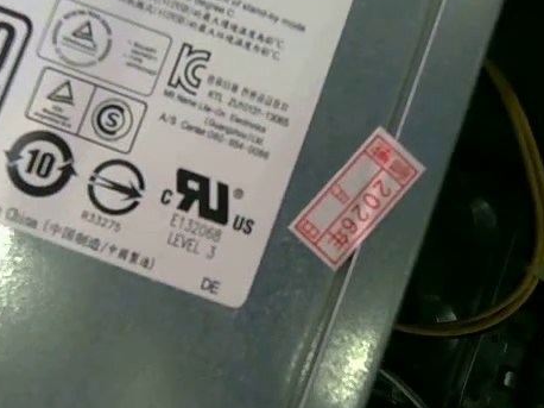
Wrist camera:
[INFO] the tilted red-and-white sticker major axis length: 15 mm
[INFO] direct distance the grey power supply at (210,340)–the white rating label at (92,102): 28 mm
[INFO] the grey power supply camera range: 49 mm
